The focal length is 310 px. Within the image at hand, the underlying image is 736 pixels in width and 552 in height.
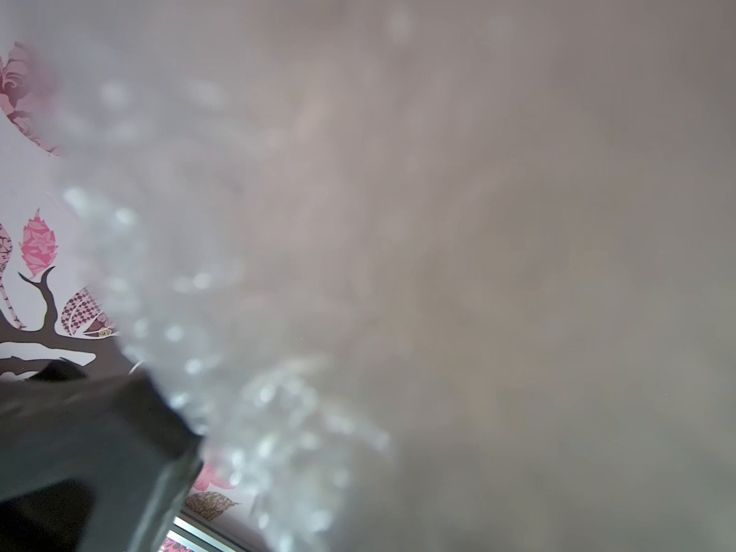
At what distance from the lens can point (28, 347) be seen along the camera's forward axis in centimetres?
44.8

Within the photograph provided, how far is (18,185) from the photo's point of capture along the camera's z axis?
427 mm

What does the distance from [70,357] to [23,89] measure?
0.341 meters

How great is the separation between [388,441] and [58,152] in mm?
604

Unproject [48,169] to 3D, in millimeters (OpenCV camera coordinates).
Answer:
(-433, -136, 437)

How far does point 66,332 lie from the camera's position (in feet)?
1.519

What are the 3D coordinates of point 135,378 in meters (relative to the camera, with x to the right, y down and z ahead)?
(-0.048, 0.020, 0.068)

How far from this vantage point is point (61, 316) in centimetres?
45.9

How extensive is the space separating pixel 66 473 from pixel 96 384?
0.016m

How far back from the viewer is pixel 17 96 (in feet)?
1.373

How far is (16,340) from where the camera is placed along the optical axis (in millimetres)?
443

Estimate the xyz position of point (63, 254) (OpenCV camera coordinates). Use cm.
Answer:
(-42.3, -2.8, 45.2)

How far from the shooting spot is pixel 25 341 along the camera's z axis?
17.58 inches

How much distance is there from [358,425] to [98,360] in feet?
1.918

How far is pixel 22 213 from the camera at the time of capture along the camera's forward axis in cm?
43.1

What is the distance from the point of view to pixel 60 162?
0.443 metres
